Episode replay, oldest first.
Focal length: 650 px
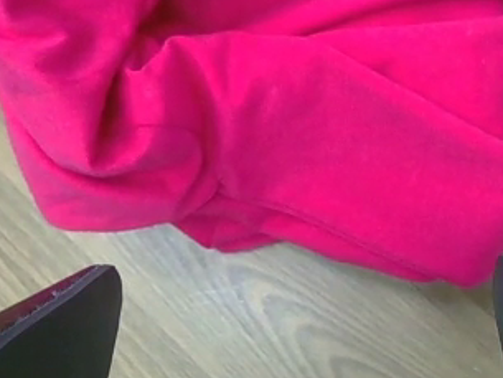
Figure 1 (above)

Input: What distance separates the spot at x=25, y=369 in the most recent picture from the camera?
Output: 0.108 metres from the camera.
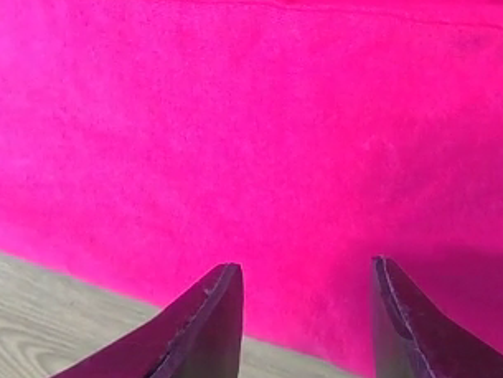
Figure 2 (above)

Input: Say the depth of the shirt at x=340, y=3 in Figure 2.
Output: It's 0.157 metres away.
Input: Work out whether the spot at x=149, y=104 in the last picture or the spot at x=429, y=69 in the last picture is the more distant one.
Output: Probably the spot at x=149, y=104 in the last picture.
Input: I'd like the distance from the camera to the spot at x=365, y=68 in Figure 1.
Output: 0.221 metres.
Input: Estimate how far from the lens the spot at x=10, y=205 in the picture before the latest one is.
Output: The camera is 0.345 metres from the spot at x=10, y=205 in the picture before the latest one.
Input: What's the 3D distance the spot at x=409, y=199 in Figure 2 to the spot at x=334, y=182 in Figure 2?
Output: 0.021 metres
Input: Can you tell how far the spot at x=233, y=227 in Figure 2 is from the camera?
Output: I'd say 0.192 metres.
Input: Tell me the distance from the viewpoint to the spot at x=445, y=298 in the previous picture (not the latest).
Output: Approximately 0.256 metres.
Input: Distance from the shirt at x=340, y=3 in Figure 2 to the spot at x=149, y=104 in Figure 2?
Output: I'd say 0.069 metres.
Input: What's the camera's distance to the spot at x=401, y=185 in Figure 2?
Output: Looks like 0.161 metres.
